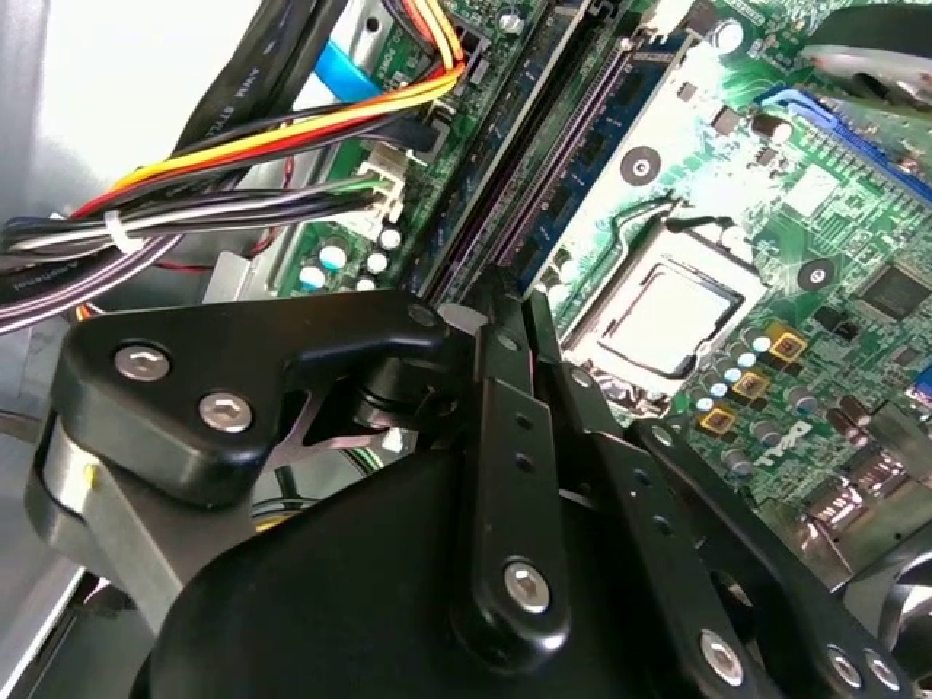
Measured across, the processor socket at column 680, row 291 comes to 5 centimetres.
The direct distance between the motherboard at column 701, row 171 and the processor socket at column 680, row 291 works out to 4 centimetres.
